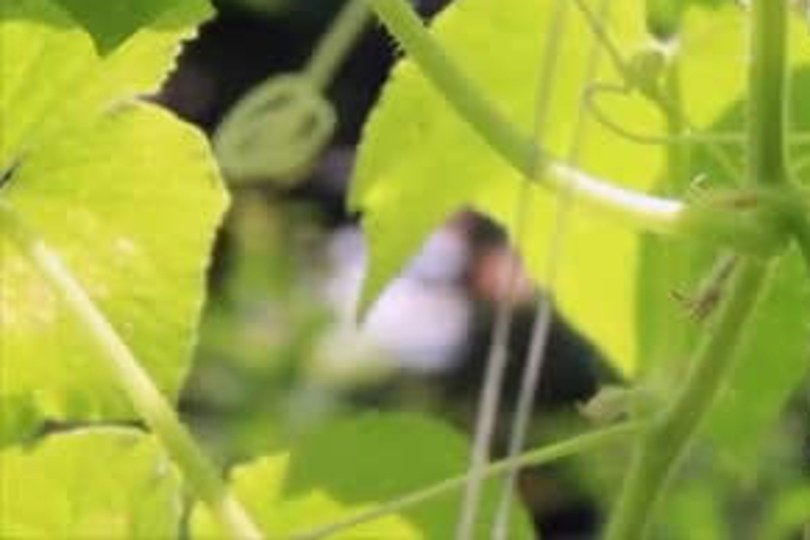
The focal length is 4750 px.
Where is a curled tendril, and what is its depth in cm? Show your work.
Pixel: (274, 132)
Endpoints: (224, 173), (321, 93)
Size in pixels = √((321 − 224)² + (173 − 93)²) = 126 px
Actual size ≈ 2.7 cm
Depth = focal length × actual size / size in pixels = 4750 × 2.7 / 126 = 101.8 cm
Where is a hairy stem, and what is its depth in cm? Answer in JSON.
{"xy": [455, 76], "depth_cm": 101.6}
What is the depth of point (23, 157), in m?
1.214
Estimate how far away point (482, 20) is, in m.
1.264
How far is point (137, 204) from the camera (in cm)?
120.5
